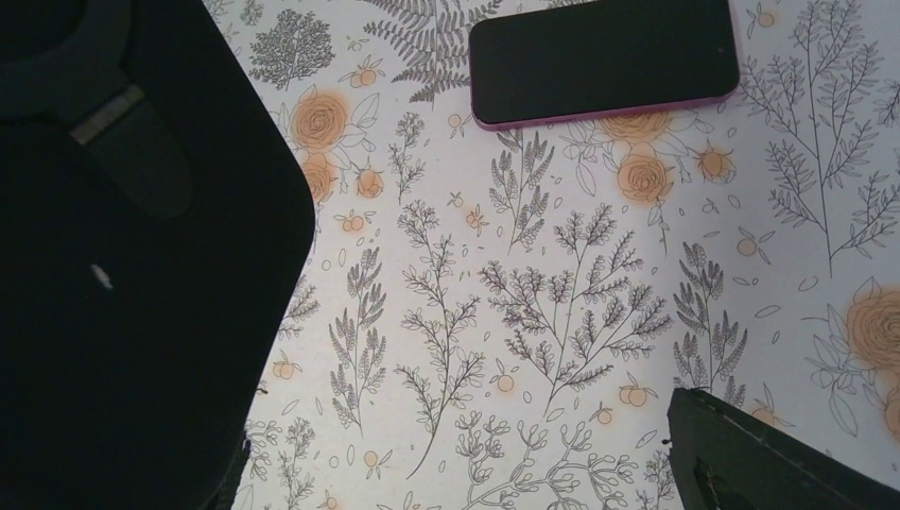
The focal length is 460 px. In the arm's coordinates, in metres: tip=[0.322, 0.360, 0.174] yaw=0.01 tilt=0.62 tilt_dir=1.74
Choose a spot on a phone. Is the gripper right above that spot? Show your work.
Phone: at (607, 57)
Where the gripper would land: (498, 368)
Offset right in the picture ~ 0.068 m
Offset up in the picture ~ 0.175 m
Picture right, in the arm's axes = (cos(yaw), sin(yaw)) = (cos(0.01), sin(0.01)) = (1.000, 0.010)
Picture up, in the arm's axes = (-sin(yaw), cos(yaw)) = (-0.010, 1.000)
Move = offset right * picture right + offset up * picture up = 0.068 * (1.000, 0.010) + 0.175 * (-0.010, 1.000) = (0.066, 0.176) m
New position = tip + move = (0.322, 0.360) + (0.066, 0.176) = (0.388, 0.536) m
Distance to move = sqrt(0.066**2 + 0.176**2) = 0.188 m
Lined up (within 0.02 m)? 0.188 >= 0.02, so no
